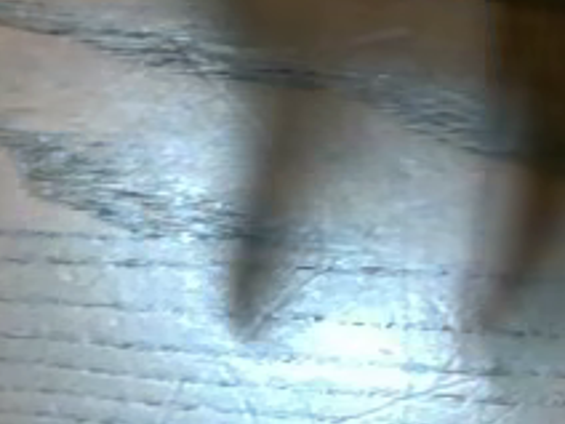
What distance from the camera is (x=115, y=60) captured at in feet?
0.31

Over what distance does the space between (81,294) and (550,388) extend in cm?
6.1

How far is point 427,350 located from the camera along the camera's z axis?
0.11 meters

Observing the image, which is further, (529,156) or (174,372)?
(174,372)

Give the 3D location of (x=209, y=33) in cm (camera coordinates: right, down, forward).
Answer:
(-0.8, -1.9, 9.1)

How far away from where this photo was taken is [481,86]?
90 mm

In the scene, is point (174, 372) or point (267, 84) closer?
point (267, 84)

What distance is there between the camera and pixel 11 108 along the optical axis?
9.8cm

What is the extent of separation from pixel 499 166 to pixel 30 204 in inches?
2.16

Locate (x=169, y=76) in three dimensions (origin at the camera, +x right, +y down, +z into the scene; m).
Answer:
(-0.012, -0.015, 0.094)

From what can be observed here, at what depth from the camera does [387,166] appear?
9.6 cm

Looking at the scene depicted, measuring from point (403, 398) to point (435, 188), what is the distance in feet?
0.10

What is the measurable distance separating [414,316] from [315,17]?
0.04 m

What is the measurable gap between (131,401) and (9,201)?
1.29 inches

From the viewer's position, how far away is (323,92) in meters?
0.09

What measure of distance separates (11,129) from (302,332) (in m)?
0.04

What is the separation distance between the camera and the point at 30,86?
9.6 cm

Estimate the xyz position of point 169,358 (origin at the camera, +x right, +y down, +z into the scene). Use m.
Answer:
(-0.015, 0.019, 0.114)

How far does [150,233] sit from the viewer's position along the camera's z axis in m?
0.10

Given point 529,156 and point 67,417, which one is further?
point 67,417

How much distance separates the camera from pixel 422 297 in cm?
10.4
